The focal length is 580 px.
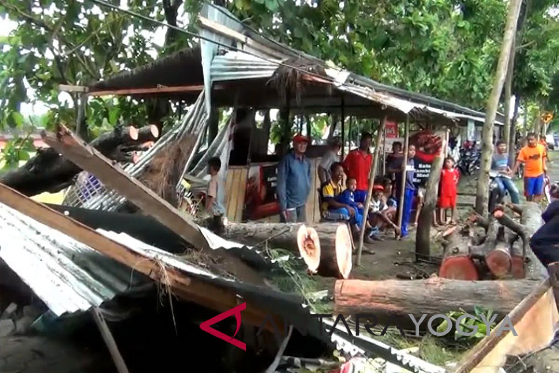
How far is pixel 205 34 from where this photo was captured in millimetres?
7504

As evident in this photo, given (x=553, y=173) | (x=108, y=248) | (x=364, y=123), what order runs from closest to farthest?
(x=108, y=248), (x=364, y=123), (x=553, y=173)

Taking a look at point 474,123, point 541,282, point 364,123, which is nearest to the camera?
point 541,282

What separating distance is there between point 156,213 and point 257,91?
5.36 metres

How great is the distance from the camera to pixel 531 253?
22.2 feet

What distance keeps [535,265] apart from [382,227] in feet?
12.5

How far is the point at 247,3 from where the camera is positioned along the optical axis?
798 cm

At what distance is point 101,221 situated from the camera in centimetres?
412

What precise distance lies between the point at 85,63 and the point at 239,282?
28.3 feet

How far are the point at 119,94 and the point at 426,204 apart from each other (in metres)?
4.93

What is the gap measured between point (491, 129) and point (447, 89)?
33.6ft

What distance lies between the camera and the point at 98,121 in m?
11.1

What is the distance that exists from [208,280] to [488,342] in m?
1.56

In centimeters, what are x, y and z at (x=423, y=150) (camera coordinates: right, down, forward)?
(281, -70, 1137)

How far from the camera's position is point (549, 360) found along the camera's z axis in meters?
4.82

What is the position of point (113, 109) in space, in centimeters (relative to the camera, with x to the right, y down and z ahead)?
(-311, -145, 1095)

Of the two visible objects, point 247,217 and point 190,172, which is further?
point 247,217

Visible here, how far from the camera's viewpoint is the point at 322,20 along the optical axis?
996cm

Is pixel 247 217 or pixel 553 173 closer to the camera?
pixel 247 217

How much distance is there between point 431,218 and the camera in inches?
331

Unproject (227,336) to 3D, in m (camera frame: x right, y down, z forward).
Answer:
(-0.32, 0.92, 3.59)

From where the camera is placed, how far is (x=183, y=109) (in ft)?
35.8

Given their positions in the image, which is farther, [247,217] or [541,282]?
[247,217]
